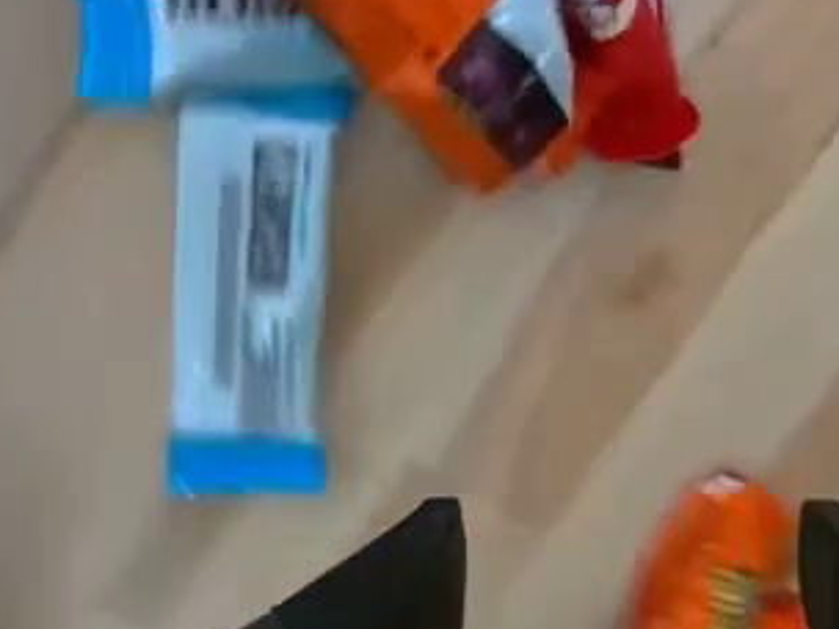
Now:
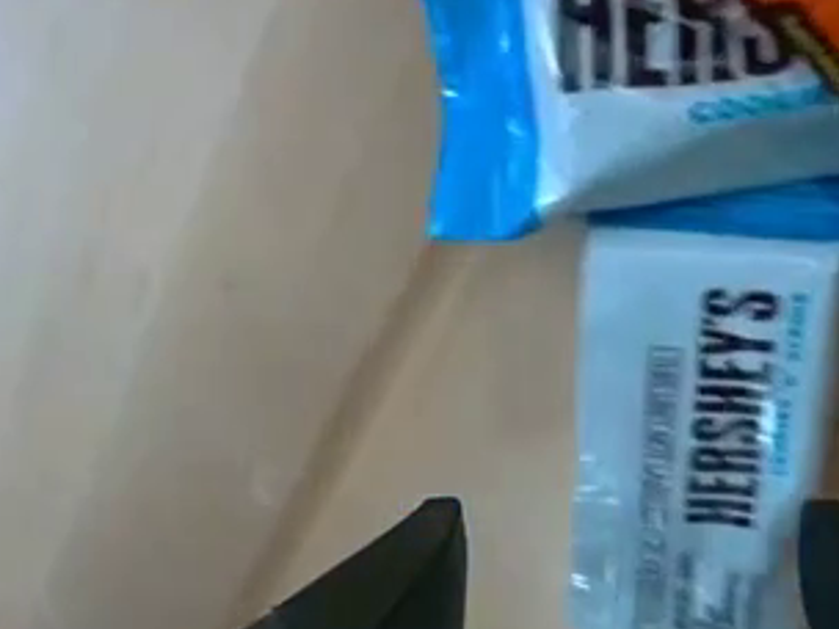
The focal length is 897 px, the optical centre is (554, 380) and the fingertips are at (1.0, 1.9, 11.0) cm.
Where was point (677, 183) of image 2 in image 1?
[235, 79]
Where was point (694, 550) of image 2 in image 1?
[254, 300]
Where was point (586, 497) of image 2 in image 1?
[183, 277]
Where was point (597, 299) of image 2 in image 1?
[188, 147]
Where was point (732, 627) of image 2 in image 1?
[277, 355]
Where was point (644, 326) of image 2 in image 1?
[219, 165]
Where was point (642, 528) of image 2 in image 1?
[221, 289]
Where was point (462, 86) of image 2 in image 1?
[102, 3]
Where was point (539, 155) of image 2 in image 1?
[152, 54]
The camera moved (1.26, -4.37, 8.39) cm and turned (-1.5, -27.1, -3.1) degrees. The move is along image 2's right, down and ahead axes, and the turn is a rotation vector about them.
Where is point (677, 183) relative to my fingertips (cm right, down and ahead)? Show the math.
Match in image 1: (235, 79)
Lens distortion: small
Corrected for the turn = (235, 79) rotated by (1.5, 27.1, 3.1) degrees = (688, 62)
Parallax in y = 62 - 183 = -121 px
Pixels from centre = 62 - 380 = -318 px
Depth = (focal length * move down - pixels from centre * move ahead) / parallax = (897 * (-4.37) - (-318) * 8.39) / (-121) = (-3919.89 - (-2668.02)) / (-121) = -1251.87 / (-121) = 10.3 cm
Right of the camera = (x - centre x) * depth / focal length = (677 - 554) * 10.3 / 897 = 1.4 cm
Down from the camera = (y - centre y) * depth / focal length = (183 - 380) * 10.3 / 897 = -2.3 cm
Offset = (right, down, depth) - fingertips = (1.4, -2.3, 10.3) - (1.0, 1.9, 11.0) = (0.4, -4.2, -0.7) cm
Is that point where the fingertips would close? no
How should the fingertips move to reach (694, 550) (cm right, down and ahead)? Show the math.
Match in image 1: (254, 300)
Lens distortion: small
Corrected for the turn = (254, 300) rotated by (1.5, 27.1, 3.1) degrees = (695, 275)
Parallax in y = 275 - 550 = -275 px
Pixels from centre = 275 - 380 = -105 px
Depth = (focal length * move down - pixels from centre * move ahead) / parallax = (897 * (-4.37) - (-105) * 8.39) / (-275) = (-3919.89 - (-880.95)) / (-275) = -3038.94 / (-275) = 11.1 cm
Right of the camera = (x - centre x) * depth / focal length = (694 - 554) * 11.1 / 897 = 1.7 cm
Down from the camera = (y - centre y) * depth / focal length = (550 - 380) * 11.1 / 897 = 2.1 cm
Offset = (right, down, depth) - fingertips = (1.7, 2.1, 11.1) - (1.0, 1.9, 11.0) = (0.7, 0.2, 0.1) cm
Is that point where the fingertips would close? yes
